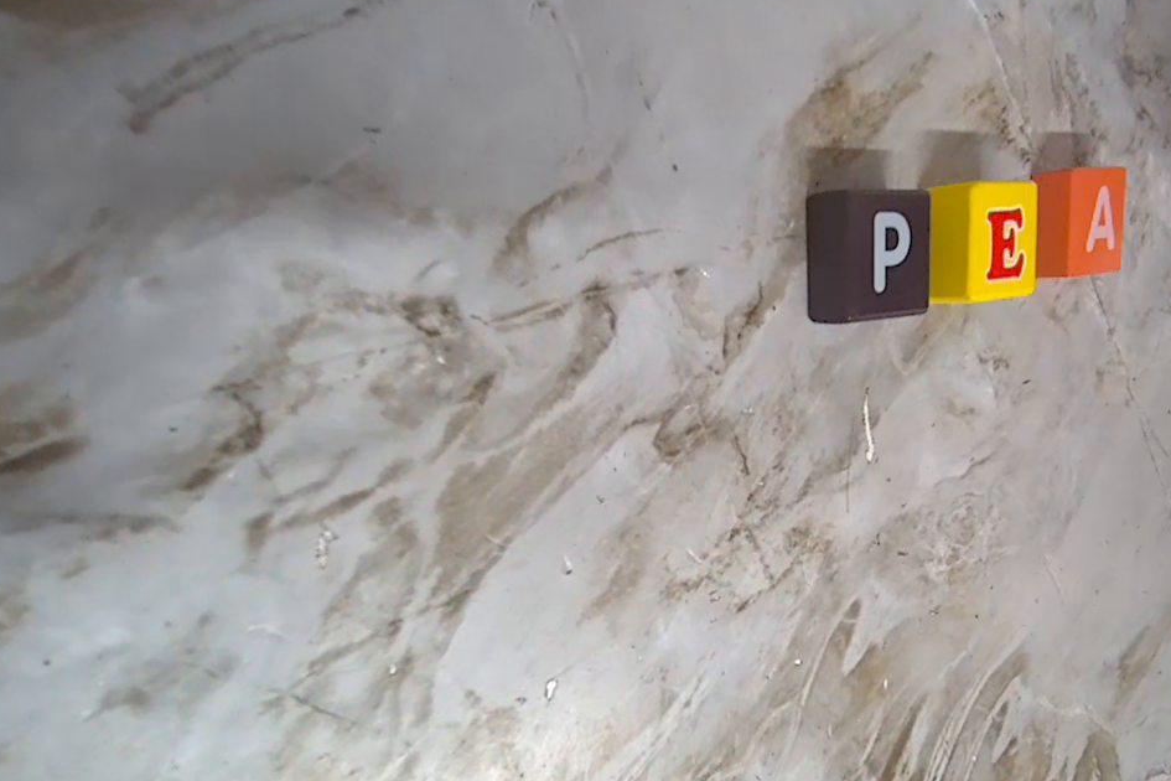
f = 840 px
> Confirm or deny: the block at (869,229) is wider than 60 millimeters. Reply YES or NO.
NO.
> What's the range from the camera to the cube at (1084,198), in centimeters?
The depth is 25.1 centimeters.
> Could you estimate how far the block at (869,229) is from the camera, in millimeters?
Approximately 203 millimeters.
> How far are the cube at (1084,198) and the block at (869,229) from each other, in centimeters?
Best guess: 9.2 centimeters.
